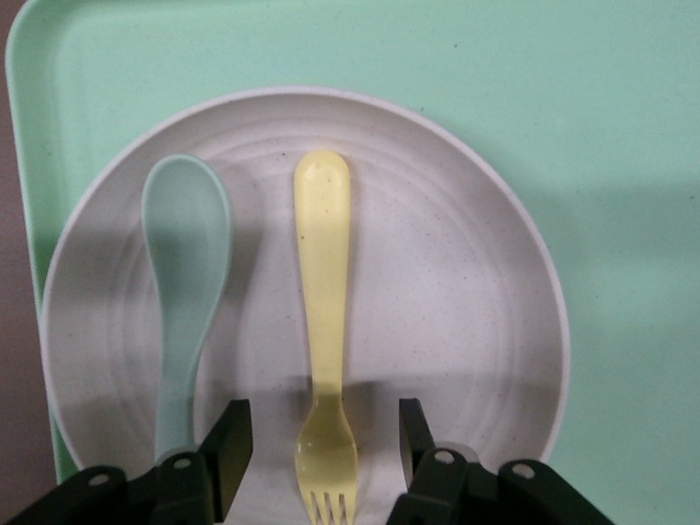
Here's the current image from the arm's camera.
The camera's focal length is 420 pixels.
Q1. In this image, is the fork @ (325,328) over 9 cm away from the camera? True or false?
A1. true

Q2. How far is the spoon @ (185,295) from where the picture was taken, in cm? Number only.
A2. 16.2

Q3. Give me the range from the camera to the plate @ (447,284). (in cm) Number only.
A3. 17.2

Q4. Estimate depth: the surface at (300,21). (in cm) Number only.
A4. 16.8

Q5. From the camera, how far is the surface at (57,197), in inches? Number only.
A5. 7.2

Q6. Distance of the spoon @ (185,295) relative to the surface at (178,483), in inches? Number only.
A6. 3.0

